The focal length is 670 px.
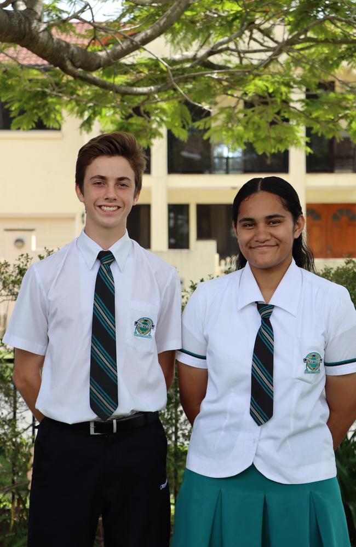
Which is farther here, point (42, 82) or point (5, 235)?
point (5, 235)

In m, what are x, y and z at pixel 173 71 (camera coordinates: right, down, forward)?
(-0.04, -1.94, 6.44)

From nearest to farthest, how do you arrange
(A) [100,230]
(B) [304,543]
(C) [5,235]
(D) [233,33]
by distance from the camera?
1. (B) [304,543]
2. (A) [100,230]
3. (D) [233,33]
4. (C) [5,235]

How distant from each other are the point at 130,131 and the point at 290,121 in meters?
2.56

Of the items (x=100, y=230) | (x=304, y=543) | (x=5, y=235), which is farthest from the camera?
(x=5, y=235)

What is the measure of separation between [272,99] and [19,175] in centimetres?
1171

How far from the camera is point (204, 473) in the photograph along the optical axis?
2.55m

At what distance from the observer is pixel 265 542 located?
2.52m

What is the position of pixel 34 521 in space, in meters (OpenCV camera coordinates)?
(-0.57, 1.00, 2.70)

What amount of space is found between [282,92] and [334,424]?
209 inches

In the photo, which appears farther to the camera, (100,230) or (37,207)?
(37,207)

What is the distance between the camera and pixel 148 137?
7.60m

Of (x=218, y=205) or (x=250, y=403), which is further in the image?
(x=218, y=205)

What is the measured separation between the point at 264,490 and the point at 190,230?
56.3 feet

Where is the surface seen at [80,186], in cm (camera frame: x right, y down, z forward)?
(-43, -39, 296)

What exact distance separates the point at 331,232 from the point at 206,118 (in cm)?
1342

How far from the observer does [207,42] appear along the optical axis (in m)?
7.05

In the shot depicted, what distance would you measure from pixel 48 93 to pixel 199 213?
1296 cm

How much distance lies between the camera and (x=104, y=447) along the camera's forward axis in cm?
267

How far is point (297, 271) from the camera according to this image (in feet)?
9.07

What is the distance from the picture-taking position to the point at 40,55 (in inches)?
195

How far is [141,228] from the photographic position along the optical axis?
1958 cm

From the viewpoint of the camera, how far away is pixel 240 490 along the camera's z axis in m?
2.49
